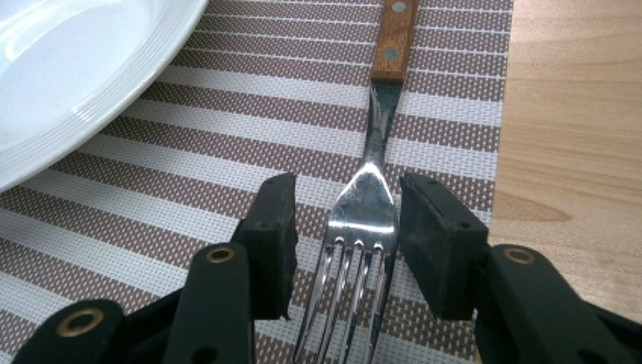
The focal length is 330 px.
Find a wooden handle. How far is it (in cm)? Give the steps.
Pixel: (395, 32)
Endpoints: (379, 37), (410, 43)
Span in pixels = √((410 − 379)² + (43 − 37)²) = 32 px
True span ≈ 1.3 cm
Depth = focal length × true span ÷ span in pixels = 330 × 1.3 ÷ 32 = 13.4 cm
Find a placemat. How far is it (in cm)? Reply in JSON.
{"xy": [249, 114], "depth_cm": 14.5}
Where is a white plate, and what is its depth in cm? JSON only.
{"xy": [88, 49], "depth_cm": 17.6}
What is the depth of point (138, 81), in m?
0.12
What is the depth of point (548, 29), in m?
0.14
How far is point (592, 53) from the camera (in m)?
0.13
